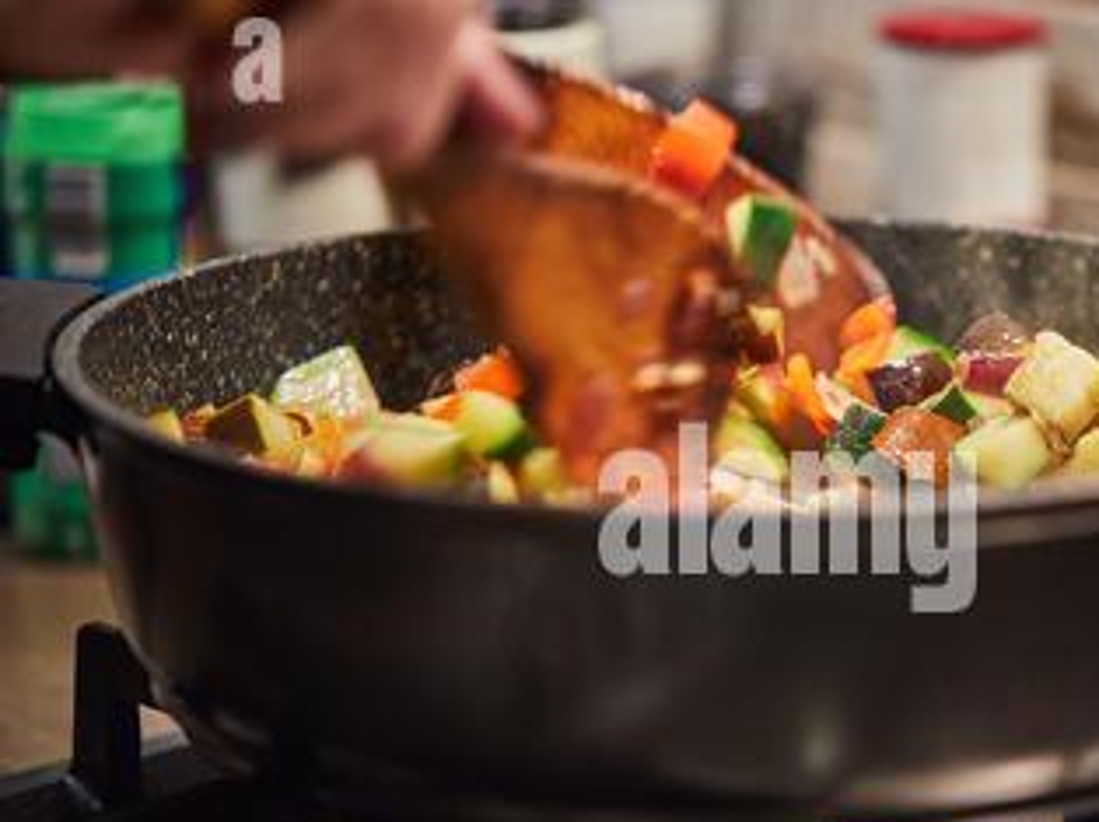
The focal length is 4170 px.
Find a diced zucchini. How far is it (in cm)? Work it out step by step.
Position in the image: (407, 452)
Endpoints: (348, 456), (463, 449)
Size in the image = sqrt((463 - 348)^2 + (456 - 449)^2) = 115 px
Actual size: about 2.5 cm
Distance = focal length * actual size / size in the image = 4170 * 2.5 / 115 = 90.7 cm
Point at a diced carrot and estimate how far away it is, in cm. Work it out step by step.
Position in the image: (694, 148)
Endpoints: (670, 183), (719, 110)
Size in the image = sqrt((719 - 670)^2 + (183 - 110)^2) = 88 px
Actual size: about 2.0 cm
Distance = focal length * actual size / size in the image = 4170 * 2.0 / 88 = 94.8 cm
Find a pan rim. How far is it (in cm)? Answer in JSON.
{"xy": [995, 501], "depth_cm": 79.6}
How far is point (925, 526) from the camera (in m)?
0.789
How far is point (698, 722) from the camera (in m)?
0.804
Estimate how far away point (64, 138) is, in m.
1.253
